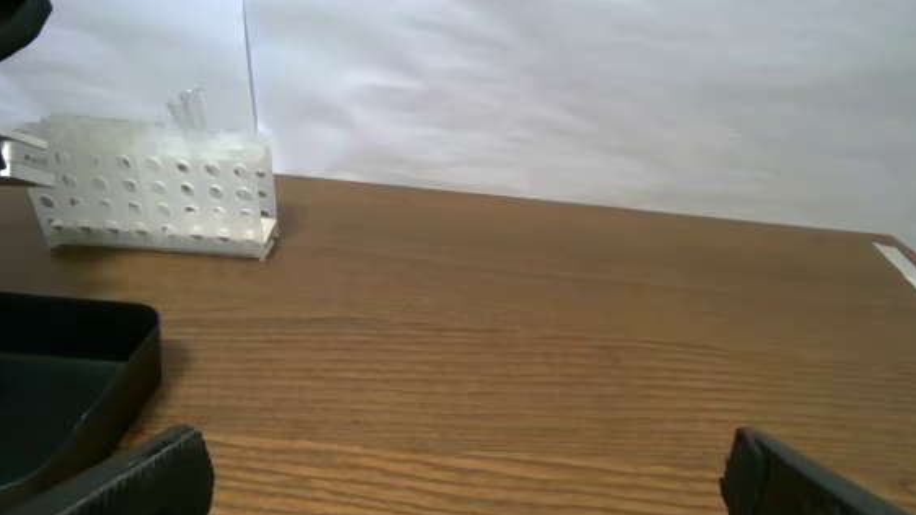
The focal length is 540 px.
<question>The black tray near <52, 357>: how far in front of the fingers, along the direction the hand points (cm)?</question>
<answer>19.9cm</answer>
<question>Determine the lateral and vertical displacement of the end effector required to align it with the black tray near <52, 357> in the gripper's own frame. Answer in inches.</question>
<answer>10.4in left, 4.7in down</answer>
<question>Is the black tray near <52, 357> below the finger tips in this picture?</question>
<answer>no</answer>
